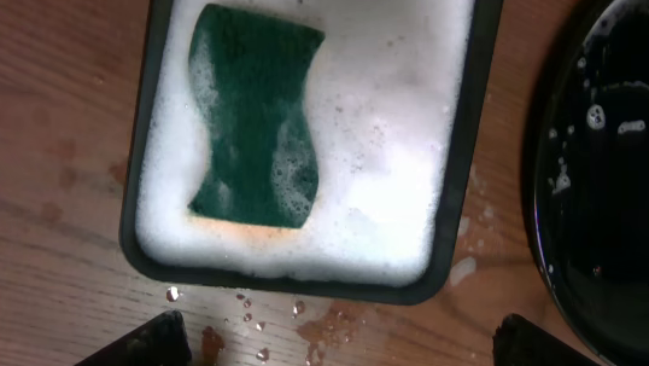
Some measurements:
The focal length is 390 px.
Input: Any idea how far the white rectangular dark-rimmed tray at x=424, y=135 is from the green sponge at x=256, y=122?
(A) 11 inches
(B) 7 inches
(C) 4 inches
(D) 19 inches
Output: C
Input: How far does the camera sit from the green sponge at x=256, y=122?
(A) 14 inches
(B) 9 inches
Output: B
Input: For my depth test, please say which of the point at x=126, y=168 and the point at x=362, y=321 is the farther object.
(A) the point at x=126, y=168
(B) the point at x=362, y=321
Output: B
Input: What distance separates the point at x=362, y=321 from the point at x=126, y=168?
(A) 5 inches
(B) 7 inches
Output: B
